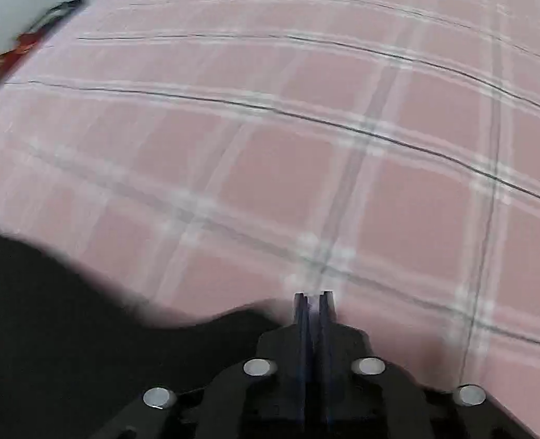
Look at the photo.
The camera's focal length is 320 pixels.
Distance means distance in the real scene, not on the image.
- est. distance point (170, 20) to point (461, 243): 0.393 m.
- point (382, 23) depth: 0.257 m.
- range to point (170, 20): 0.332 m.
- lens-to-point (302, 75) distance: 0.233 m.
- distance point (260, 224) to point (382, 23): 0.236 m.
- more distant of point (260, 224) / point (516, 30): Point (516, 30).
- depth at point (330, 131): 0.203 m.
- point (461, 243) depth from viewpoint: 0.155 m.
